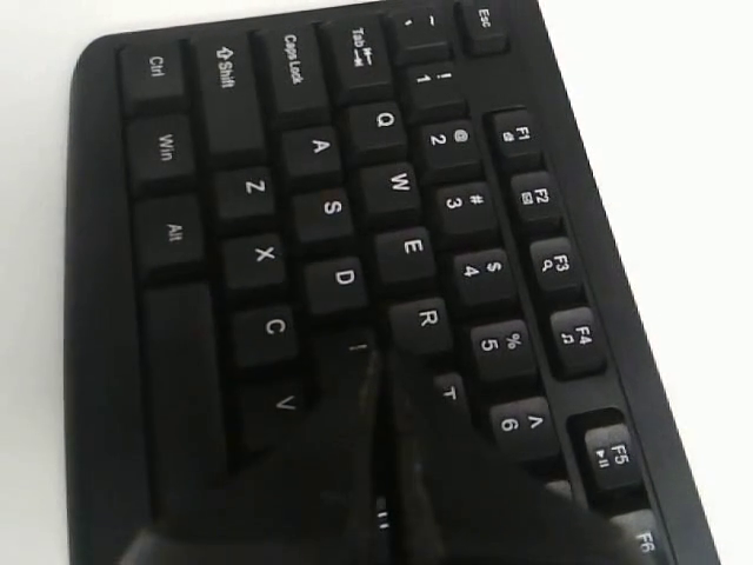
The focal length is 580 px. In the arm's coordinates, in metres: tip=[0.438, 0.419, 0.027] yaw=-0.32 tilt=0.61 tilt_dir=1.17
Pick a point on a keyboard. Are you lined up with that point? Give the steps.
Keyboard: at (271, 212)
Where the gripper would land if lowered vertically: (377, 420)
Offset right in the picture ≈ -0.029 m
Offset up in the picture ≈ 0.052 m
Picture right, in the arm's axes = (cos(yaw), sin(yaw)) = (cos(-0.32), sin(-0.32)) = (0.949, -0.315)
Picture up, in the arm's axes = (-sin(yaw), cos(yaw)) = (0.315, 0.949)
Move = offset right × picture right + offset up × picture up = -0.029 × (0.949, -0.315) + 0.052 × (0.315, 0.949) = (-0.011, 0.058) m
Goal = tip + move = (0.438, 0.419) + (-0.011, 0.058) = (0.427, 0.477) m
Length of the move = √((-0.011)² + 0.058²) = 0.059 m
Lined up (within 0.02 m)? 0.059 ≥ 0.02, so no
